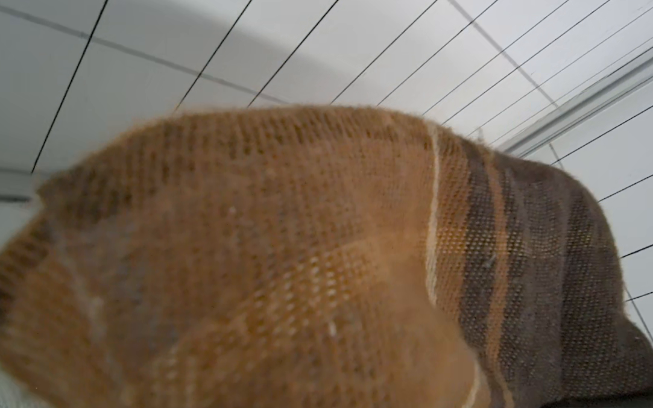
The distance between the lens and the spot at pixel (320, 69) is 39.3 cm.
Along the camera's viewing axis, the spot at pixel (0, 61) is 26.5 cm out.
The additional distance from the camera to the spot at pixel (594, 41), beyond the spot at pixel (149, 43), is 21.1 cm.
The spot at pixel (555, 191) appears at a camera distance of 16.1 cm.
